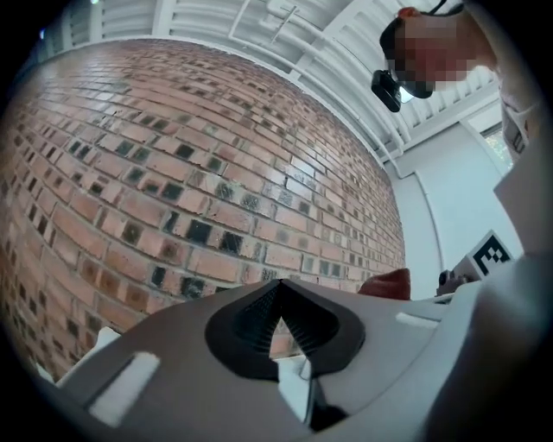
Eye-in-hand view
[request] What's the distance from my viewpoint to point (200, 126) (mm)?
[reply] About 324 millimeters from the camera.
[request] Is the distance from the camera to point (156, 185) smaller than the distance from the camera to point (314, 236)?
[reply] yes
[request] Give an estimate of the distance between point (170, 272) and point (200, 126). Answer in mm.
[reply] Somewhere around 419 millimeters.
